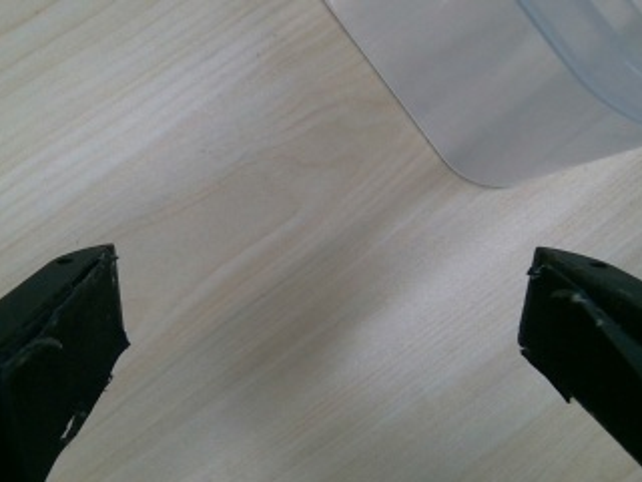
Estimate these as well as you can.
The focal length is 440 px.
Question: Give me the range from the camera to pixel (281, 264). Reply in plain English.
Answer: I'd say 179 millimeters.

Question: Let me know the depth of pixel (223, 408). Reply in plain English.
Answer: About 173 millimeters.

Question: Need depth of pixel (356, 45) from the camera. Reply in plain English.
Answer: The depth is 187 millimeters.

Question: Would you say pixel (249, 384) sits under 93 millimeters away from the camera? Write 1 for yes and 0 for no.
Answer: 0

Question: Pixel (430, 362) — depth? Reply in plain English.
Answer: About 182 millimeters.

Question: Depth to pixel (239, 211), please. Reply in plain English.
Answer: I'd say 179 millimeters.

